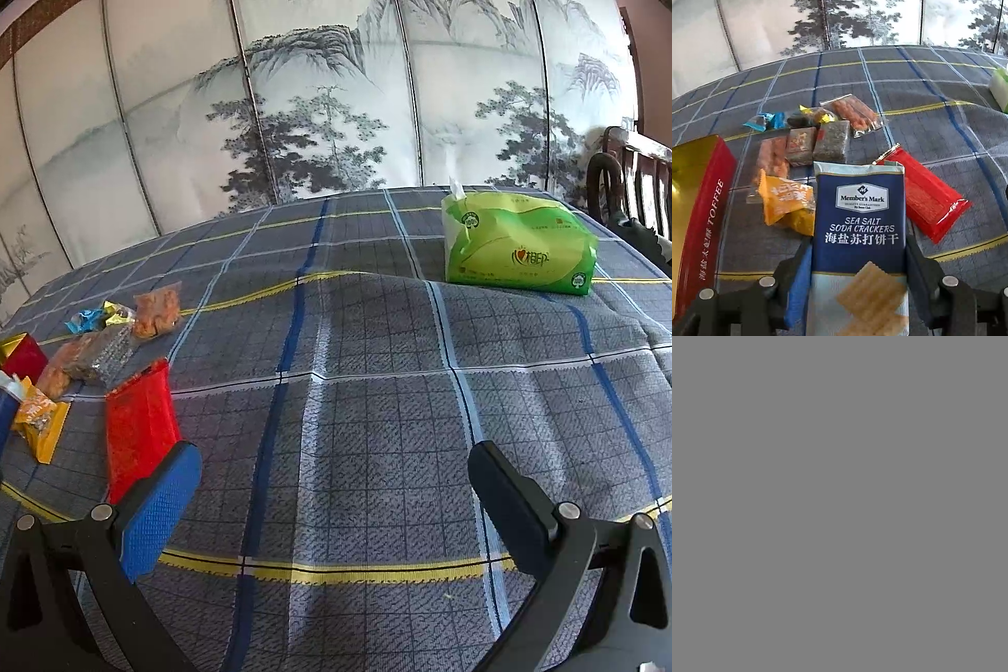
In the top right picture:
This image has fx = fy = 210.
Operator: Estimate the distance between the camera and the red pack near (928, 200). Give it in cm. Number only.
Robot: 19.2
Operator: I'd like to know the distance between pixel (958, 187) and the red pack near (928, 200). Give it in cm. Number only.
Robot: 5.1
Operator: For this image, is the orange pack near (789, 204) less than 40 cm away from the camera? Write 1 for yes and 0 for no.
Robot: 1
Operator: How far away does pixel (856, 302) sit from the point where this was shot? Give it in cm. Number only.
Robot: 8.9
Operator: how about the open red toffee tin near (705, 221), is it farther than 32 cm from the camera
Write 1 for yes and 0 for no.
Robot: 0
